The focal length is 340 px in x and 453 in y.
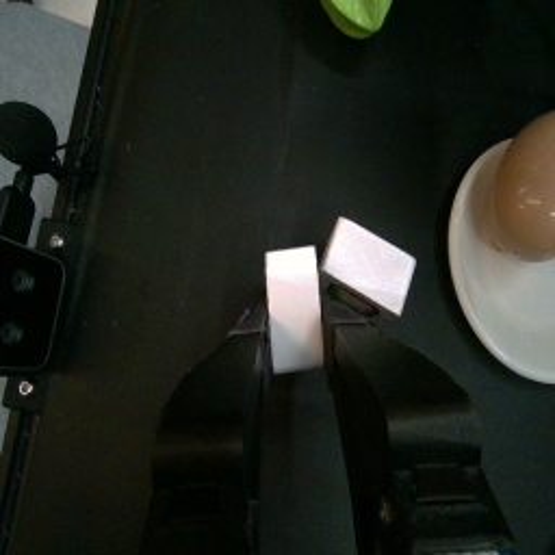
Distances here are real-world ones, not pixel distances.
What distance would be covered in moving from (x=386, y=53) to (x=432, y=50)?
3.7 cm

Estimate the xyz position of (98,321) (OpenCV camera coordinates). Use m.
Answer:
(-0.113, 0.021, 0.214)

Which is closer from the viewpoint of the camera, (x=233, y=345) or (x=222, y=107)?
(x=233, y=345)

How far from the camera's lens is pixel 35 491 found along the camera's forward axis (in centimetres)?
19.4

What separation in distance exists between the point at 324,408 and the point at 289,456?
0.099ft

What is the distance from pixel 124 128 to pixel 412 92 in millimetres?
214

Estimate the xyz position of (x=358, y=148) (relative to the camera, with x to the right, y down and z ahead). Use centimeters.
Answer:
(5.9, -7.0, 24.5)

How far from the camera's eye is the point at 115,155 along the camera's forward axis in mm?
236

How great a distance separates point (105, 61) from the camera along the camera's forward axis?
250 millimetres

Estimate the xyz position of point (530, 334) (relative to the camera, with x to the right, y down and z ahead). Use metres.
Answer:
(0.167, 0.028, 0.222)

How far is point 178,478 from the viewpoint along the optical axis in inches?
2.76

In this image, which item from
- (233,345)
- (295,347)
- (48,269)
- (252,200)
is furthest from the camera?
(252,200)

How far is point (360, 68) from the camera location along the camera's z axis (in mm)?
259

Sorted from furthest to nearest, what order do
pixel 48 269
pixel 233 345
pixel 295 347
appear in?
pixel 48 269 > pixel 295 347 > pixel 233 345

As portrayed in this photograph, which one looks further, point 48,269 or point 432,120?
point 432,120

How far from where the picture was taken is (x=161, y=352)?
0.213 m

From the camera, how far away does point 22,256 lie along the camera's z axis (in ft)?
0.559

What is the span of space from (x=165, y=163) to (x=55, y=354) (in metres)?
0.115

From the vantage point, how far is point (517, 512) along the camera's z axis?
0.204m

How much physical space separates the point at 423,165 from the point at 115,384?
9.27 inches

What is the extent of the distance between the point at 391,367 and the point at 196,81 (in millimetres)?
226

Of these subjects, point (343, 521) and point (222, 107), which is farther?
point (222, 107)

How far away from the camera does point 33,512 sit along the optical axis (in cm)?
19.2
